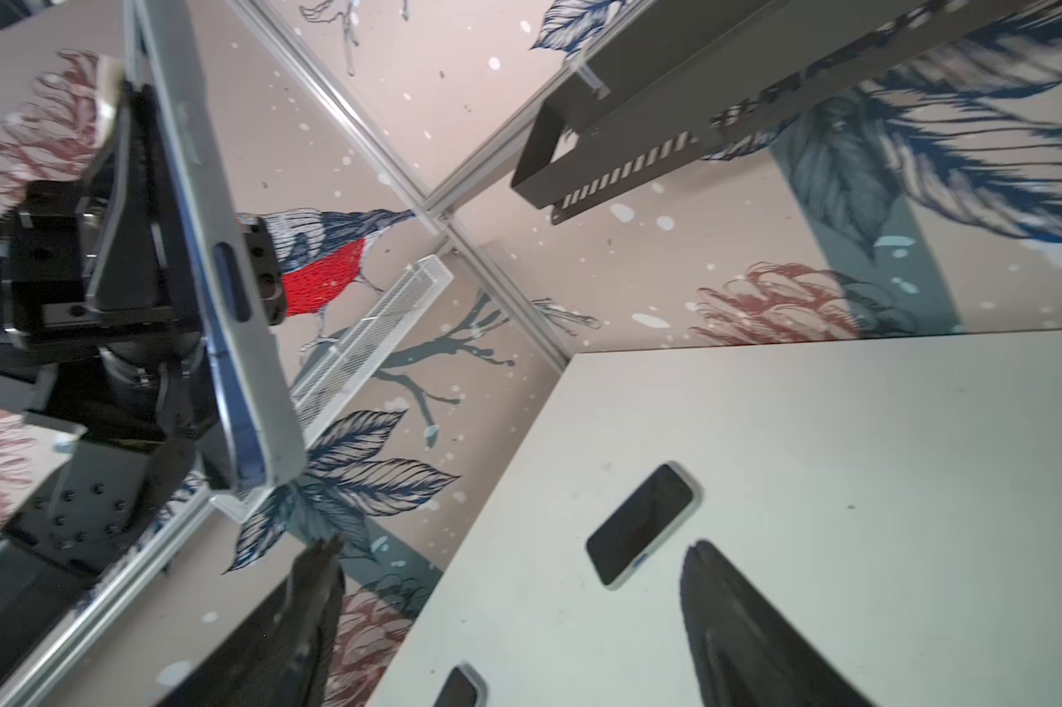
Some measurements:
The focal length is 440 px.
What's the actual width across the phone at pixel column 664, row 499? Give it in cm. Width-wise, the phone at pixel column 664, row 499 comes in at 6.4 cm.
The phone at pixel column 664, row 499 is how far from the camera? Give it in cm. The z-distance from the camera to the phone at pixel column 664, row 499 is 52.0 cm.
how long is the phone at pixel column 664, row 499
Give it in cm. The longest measurement of the phone at pixel column 664, row 499 is around 15.2 cm.
